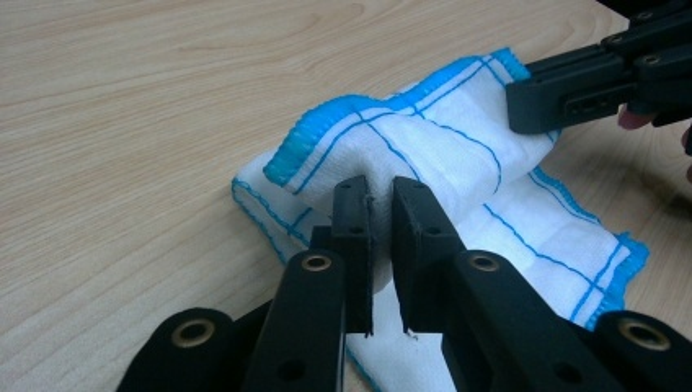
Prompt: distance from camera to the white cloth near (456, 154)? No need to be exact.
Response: About 13 centimeters.

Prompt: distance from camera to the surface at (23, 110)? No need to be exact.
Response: About 16 centimeters.

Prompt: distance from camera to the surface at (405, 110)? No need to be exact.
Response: About 14 centimeters.

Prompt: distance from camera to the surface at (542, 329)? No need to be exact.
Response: About 5 centimeters.

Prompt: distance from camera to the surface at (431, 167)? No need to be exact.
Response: About 11 centimeters.

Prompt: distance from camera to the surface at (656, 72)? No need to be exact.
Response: About 13 centimeters.

